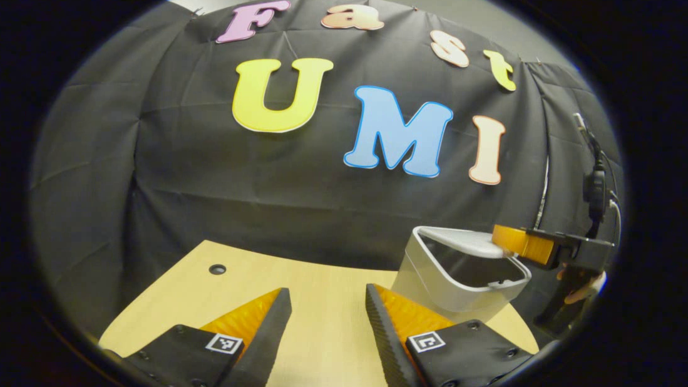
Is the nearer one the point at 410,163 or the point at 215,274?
the point at 215,274

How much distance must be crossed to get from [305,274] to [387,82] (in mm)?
807

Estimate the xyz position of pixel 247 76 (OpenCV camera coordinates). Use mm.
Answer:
(-335, -501, 555)

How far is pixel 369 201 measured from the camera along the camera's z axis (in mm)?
697

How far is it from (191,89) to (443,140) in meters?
1.015

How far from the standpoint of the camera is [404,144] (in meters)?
0.660

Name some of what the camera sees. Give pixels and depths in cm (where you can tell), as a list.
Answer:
- light wooden table (322, 352): 29.9 cm
- white desktop bin (422, 284)

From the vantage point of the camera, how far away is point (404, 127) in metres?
0.648

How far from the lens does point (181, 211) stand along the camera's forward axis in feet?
2.070

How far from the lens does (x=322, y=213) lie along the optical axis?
2.270ft

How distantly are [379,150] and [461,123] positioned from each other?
38.8 cm

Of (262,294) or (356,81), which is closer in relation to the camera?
(262,294)

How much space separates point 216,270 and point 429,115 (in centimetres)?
95.2

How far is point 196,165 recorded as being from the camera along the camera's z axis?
60.0 centimetres

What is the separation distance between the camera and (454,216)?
0.733 m

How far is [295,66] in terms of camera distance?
573mm

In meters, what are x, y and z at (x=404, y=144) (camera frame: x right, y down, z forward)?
(0.214, -0.195, 0.660)
